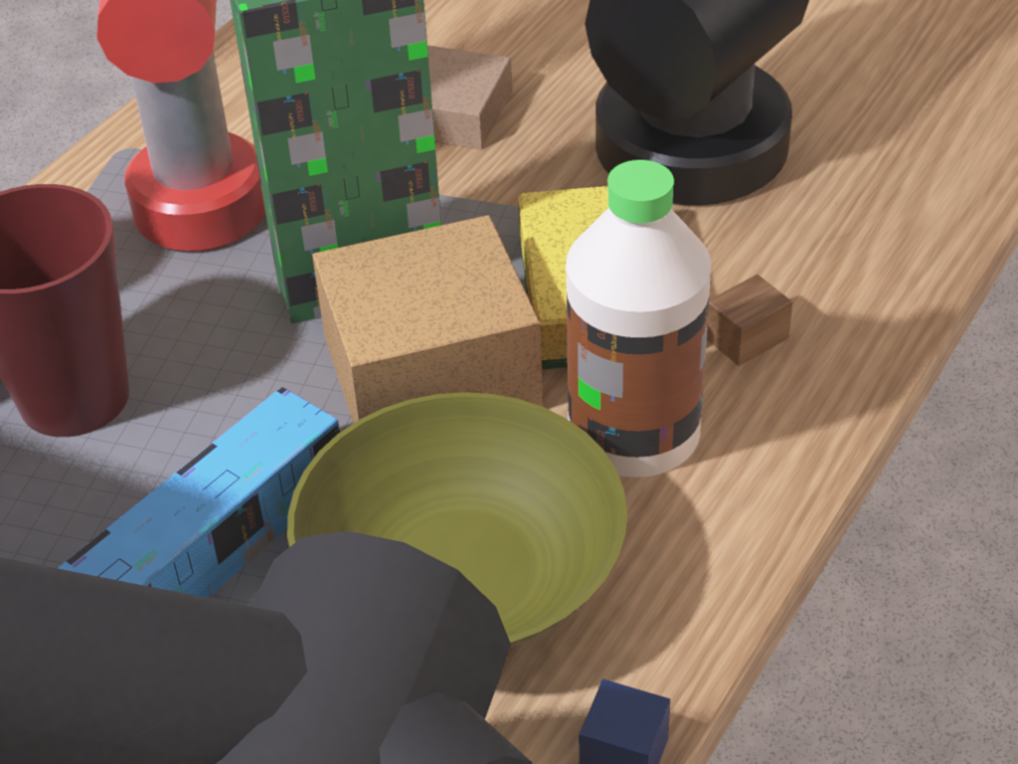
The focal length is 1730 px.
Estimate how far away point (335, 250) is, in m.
0.920
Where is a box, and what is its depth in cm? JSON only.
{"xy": [428, 317], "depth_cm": 87.9}
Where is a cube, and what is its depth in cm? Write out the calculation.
Pixel: (624, 726)
Edges: (585, 719), (665, 743)
Span in the image = sqrt((665 - 585)**2 + (743 - 719)**2) = 84 px
Physical span ~ 3.7 cm
Distance = focal length * physical span / span in the image = 1730 * 3.7 / 84 = 76.2 cm
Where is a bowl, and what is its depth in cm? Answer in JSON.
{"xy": [476, 498], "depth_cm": 86.9}
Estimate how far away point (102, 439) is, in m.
0.914
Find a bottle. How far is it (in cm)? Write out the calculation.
Pixel: (638, 325)
Edges: (567, 318), (707, 318)
Span in the image = 707 - 567 = 140 px
Physical span ~ 6.7 cm
Distance = focal length * physical span / span in the image = 1730 * 6.7 / 140 = 82.8 cm
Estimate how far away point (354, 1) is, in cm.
84.4
